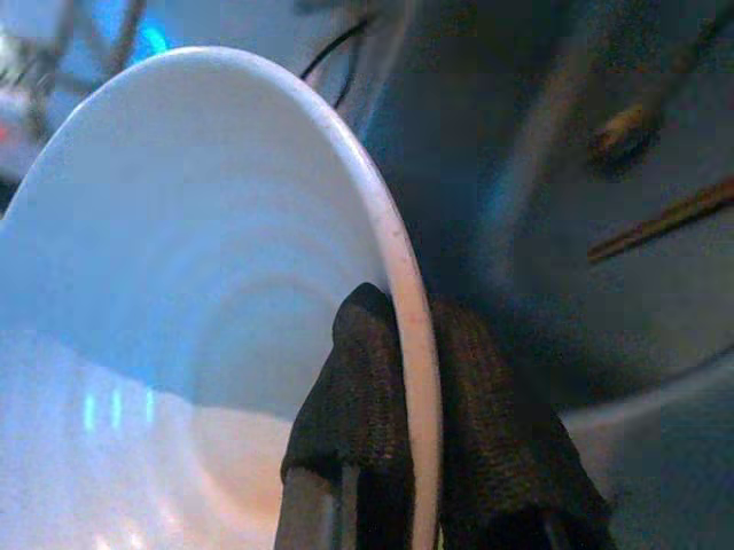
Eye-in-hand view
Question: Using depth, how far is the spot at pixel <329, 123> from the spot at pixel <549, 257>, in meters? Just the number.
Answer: 0.362

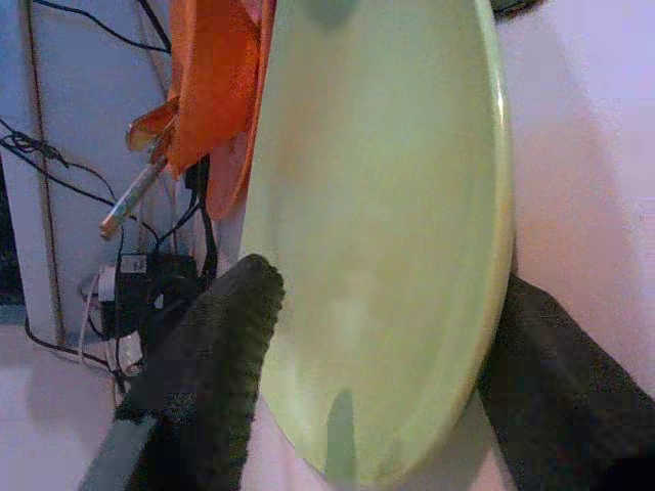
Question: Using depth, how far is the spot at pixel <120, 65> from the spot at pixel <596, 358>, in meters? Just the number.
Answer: 0.542

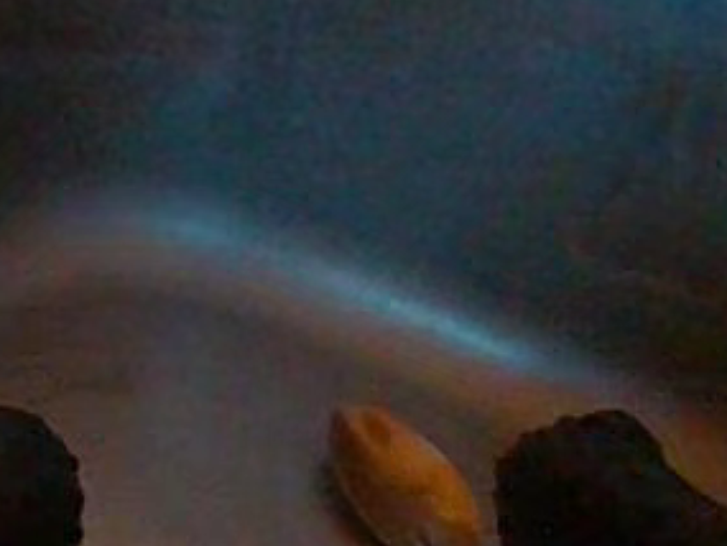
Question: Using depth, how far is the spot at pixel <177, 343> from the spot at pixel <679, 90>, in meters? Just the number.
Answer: 0.188

